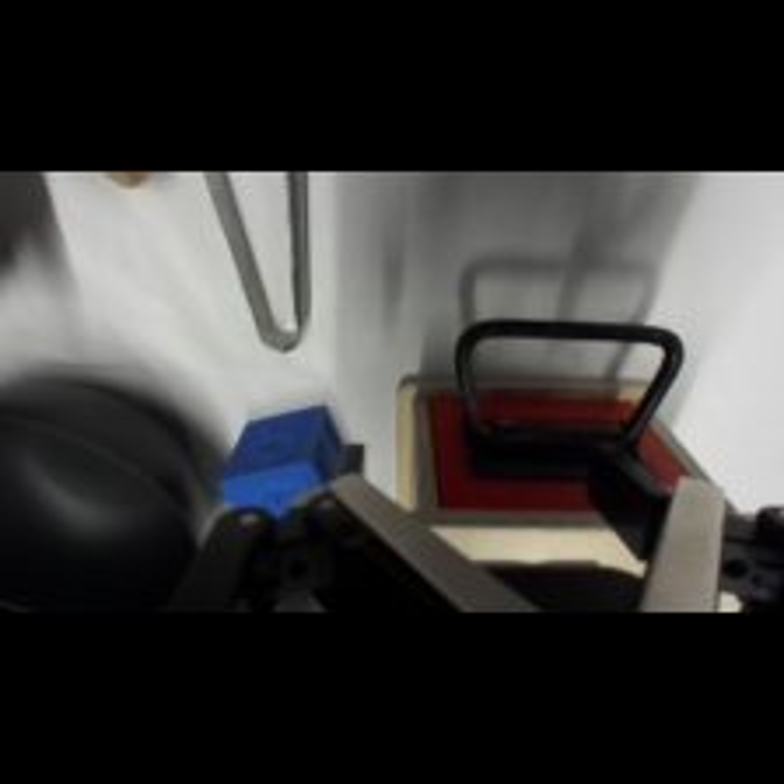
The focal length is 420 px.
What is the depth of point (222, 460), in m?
0.290
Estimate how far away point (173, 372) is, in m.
0.253
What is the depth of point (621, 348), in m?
0.240
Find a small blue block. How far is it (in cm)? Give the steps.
Location: (274, 460)
Opposite edges: (229, 496), (332, 423)
Apparent size = √((332 - 229)² + (496 - 423)²) = 126 px
True size ≈ 7.0 cm
Depth = focal length × true size / apparent size = 420 × 7.0 / 126 = 23.3 cm
